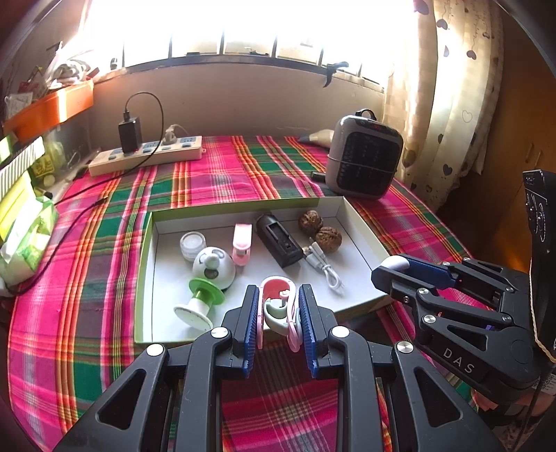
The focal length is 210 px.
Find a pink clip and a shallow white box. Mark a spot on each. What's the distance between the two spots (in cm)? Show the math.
Pink clip: at (242, 234), depth ≈ 21.4 cm
Shallow white box: at (165, 273), depth ≈ 19.1 cm
Difference across the image ≈ 8.6 cm
Depth difference = 21.4 − 19.1 = 2.3 cm
Distance = √(difference across the image² + depth difference²) = √(8.6² + 2.3²) = 8.9 cm
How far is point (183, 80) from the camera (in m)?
0.403
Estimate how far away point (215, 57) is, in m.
0.387
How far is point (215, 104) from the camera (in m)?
0.476
